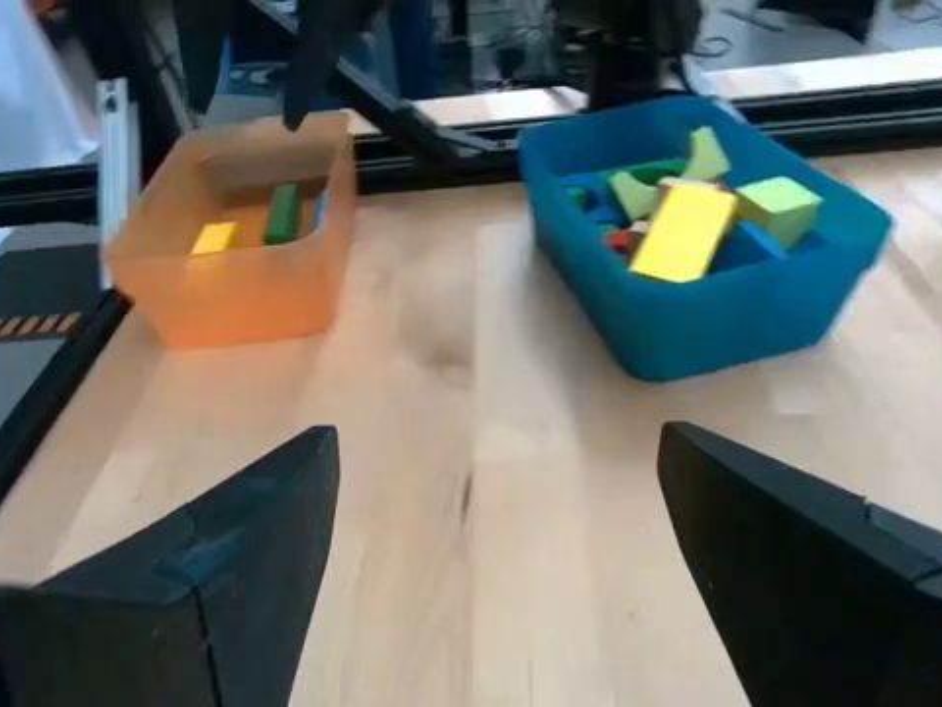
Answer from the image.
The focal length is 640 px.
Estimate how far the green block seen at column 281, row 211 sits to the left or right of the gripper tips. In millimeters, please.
118 millimeters left
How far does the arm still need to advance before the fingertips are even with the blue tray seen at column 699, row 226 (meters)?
About 0.193 meters
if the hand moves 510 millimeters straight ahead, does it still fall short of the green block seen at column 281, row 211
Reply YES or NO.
NO
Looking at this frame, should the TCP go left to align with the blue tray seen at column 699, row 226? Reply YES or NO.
NO
